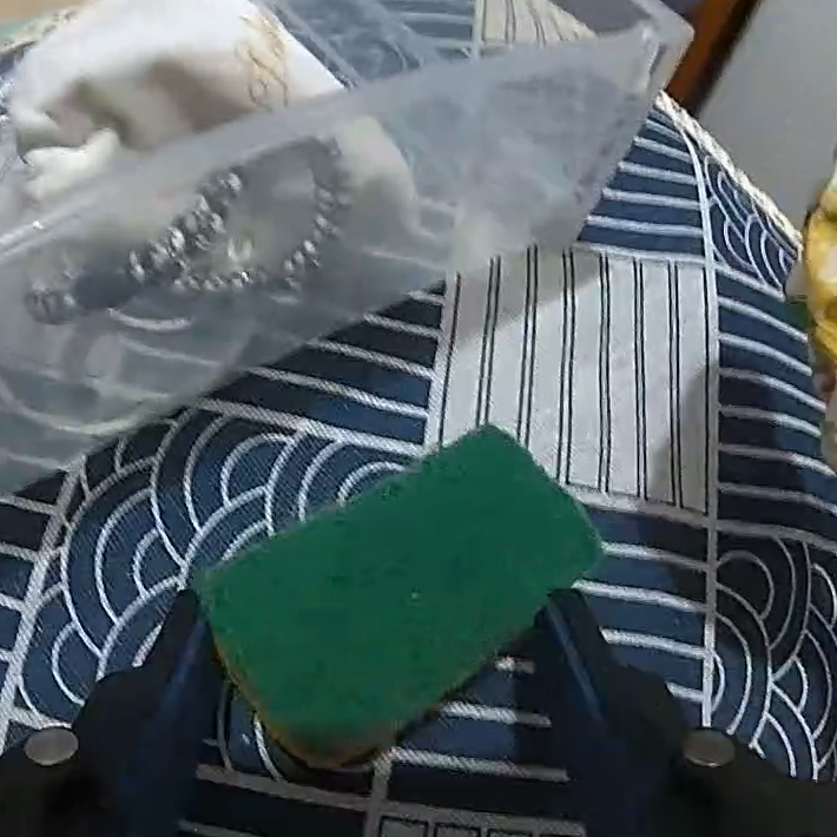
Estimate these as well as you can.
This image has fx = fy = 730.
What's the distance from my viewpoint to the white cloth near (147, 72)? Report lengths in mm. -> roughly 128 millimeters
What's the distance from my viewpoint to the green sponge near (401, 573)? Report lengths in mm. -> roughly 112 millimeters
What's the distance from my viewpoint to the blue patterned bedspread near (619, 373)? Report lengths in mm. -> roughly 174 millimeters
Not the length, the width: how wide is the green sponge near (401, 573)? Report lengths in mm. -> roughly 35 millimeters
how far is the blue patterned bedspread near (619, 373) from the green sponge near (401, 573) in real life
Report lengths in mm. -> roughly 91 millimeters
